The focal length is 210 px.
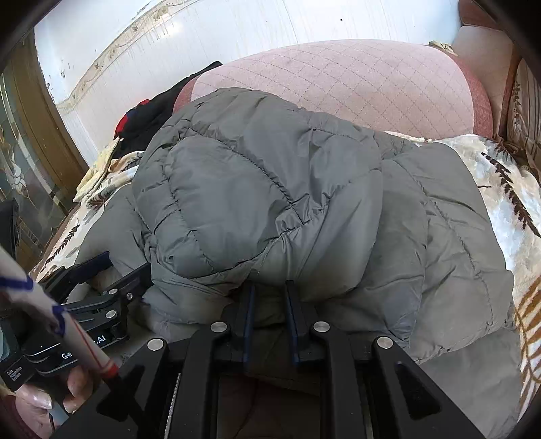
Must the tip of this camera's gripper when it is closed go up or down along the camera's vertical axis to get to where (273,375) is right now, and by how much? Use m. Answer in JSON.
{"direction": "down", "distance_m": 0.034}

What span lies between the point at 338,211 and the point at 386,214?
38 mm

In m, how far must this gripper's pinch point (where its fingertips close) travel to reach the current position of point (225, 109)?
0.141

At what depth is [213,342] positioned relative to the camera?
0.067 metres

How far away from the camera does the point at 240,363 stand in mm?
61

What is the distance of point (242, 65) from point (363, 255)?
1.390 ft

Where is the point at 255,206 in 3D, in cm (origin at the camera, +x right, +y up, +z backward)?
(-0.7, 1.4, -11.2)

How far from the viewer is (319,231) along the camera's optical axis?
0.353 ft

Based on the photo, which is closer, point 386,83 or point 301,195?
point 301,195

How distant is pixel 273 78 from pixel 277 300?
1.195 feet

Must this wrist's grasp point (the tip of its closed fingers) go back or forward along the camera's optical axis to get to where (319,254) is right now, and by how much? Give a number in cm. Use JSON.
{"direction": "back", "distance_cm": 2.1}

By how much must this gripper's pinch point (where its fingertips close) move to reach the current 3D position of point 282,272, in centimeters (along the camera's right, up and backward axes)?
(0.7, 1.6, 1.9)

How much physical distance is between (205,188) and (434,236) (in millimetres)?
140

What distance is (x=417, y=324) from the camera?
75mm

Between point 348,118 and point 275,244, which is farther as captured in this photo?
point 348,118

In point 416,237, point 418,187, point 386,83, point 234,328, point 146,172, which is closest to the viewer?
point 234,328

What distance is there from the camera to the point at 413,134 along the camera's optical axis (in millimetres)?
278

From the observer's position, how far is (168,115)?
47.4 cm

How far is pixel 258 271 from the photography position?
0.111 metres

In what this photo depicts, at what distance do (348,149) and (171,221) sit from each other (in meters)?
0.118

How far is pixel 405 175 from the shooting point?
13.0 cm

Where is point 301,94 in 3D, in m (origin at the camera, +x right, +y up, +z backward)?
(0.058, 0.239, -0.294)

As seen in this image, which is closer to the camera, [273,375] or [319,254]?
[273,375]

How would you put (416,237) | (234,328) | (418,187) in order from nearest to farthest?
(234,328) → (416,237) → (418,187)

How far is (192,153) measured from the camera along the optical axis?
0.417ft

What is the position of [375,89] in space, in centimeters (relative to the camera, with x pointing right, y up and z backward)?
(18.1, 24.1, -25.1)

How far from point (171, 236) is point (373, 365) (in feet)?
0.404
